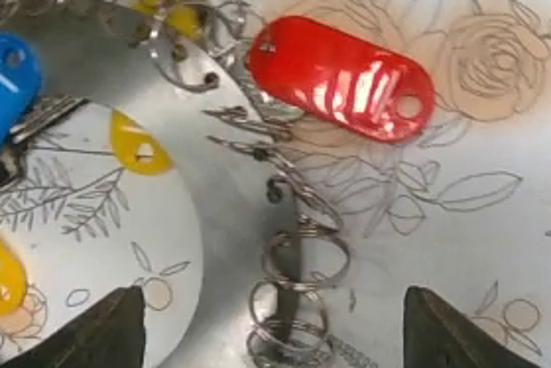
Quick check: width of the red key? 2.1 cm
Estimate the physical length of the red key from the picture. 4.8 cm
